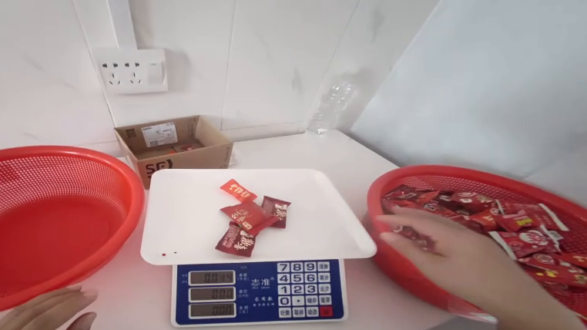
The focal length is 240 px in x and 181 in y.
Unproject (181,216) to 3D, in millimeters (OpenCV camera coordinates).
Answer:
(-146, 88, 297)

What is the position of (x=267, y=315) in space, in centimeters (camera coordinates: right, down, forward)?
(-2.5, 25.2, 27.9)

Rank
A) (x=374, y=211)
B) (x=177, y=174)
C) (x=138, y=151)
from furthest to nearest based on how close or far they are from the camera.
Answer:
1. (x=138, y=151)
2. (x=374, y=211)
3. (x=177, y=174)

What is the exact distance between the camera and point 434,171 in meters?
0.51

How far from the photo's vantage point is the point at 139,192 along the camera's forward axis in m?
0.30

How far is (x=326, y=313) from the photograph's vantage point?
308 mm

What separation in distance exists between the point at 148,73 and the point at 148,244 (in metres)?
0.39

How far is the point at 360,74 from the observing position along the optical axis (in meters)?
0.72

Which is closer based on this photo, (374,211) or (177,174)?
(177,174)

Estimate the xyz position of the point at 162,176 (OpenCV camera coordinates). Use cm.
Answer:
(-19.9, 1.7, 34.5)

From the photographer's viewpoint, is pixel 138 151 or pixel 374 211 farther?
pixel 138 151

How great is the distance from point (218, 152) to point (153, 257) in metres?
0.31

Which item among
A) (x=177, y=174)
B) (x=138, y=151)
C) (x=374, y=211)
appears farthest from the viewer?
(x=138, y=151)

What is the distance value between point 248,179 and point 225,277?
0.20 metres

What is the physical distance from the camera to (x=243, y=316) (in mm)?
267

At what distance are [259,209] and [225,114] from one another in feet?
1.29

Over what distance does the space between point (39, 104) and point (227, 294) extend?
53.8 cm

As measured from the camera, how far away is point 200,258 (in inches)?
10.35

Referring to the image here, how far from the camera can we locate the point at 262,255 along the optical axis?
301mm

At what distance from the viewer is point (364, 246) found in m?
0.35

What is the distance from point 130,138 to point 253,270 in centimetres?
44.0

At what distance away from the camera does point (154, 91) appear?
0.46 meters
